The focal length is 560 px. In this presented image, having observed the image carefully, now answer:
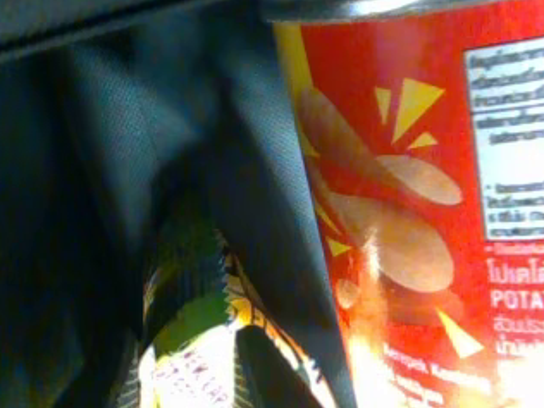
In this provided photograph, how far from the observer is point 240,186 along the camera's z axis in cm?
14.2

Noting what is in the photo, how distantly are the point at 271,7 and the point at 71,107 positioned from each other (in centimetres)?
6.9

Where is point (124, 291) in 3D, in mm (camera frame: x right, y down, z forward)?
(-40, 24, 148)

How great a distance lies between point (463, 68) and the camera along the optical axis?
65 millimetres

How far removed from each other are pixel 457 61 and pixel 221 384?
6.0 centimetres

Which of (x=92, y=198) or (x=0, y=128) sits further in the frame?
(x=92, y=198)

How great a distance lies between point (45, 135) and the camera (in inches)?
4.56

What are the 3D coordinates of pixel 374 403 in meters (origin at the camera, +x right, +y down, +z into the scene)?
(0.017, 0.034, 0.102)

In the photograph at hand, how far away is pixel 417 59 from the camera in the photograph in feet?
0.219

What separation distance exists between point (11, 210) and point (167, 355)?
0.121 feet

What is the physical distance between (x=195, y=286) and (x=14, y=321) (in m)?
0.032

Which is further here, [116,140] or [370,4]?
[116,140]

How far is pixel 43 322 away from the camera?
0.098 m

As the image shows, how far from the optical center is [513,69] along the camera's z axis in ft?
0.212

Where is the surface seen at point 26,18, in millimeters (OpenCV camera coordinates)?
(-23, -18, 49)

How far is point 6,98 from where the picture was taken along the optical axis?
0.099 m

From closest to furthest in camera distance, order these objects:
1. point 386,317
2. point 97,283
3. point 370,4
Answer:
point 370,4
point 386,317
point 97,283

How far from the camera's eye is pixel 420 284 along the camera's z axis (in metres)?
0.082

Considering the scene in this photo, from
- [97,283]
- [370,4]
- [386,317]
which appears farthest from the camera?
[97,283]

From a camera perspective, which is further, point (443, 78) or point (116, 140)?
point (116, 140)

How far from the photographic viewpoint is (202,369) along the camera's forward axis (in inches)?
3.59

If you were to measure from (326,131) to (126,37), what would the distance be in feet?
0.216
